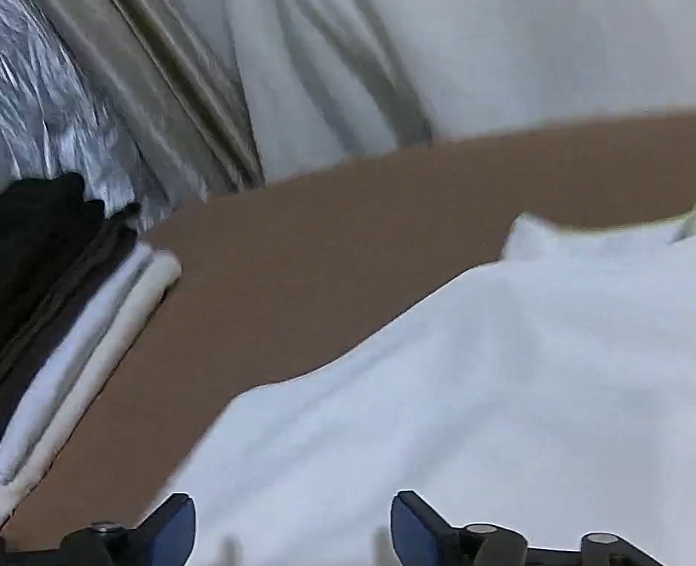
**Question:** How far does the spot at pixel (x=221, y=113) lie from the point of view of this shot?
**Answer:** Approximately 1345 millimeters

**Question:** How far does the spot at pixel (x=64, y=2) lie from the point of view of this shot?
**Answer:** Approximately 1110 millimeters

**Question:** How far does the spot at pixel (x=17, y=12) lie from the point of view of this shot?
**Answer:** Approximately 1068 millimeters

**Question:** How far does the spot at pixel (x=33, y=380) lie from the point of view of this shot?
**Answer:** Approximately 461 millimeters

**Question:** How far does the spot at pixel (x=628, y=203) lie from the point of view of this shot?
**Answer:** Approximately 395 millimeters

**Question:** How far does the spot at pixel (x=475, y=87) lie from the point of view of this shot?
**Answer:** Approximately 749 millimeters

